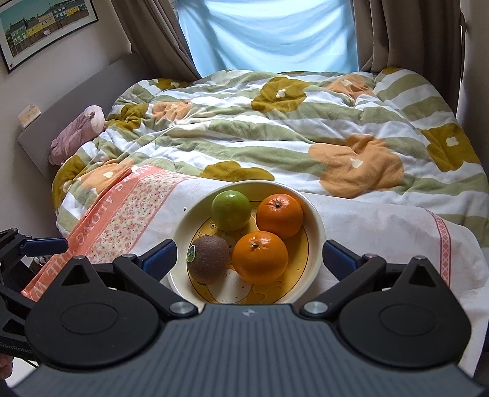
Input: Imagine wiping the image blank with a sideways stroke beginning at the left border. Does the pink soft toy at (87, 126) vanish ahead of the centre point?
(A) no
(B) yes
Output: (B) yes
Input: After a horizontal flip of the picture, which one should I tell a viewer is the leftmost, the pink soft toy at (87, 126) or the green apple at (231, 207)?
(A) the pink soft toy
(B) the green apple
Output: (B) the green apple
Input: After a quarter turn clockwise of the image, which of the pink soft toy at (87, 126) or the kiwi at (207, 255) lies closer to the right edge?
(A) the kiwi
(B) the pink soft toy
Output: (B) the pink soft toy
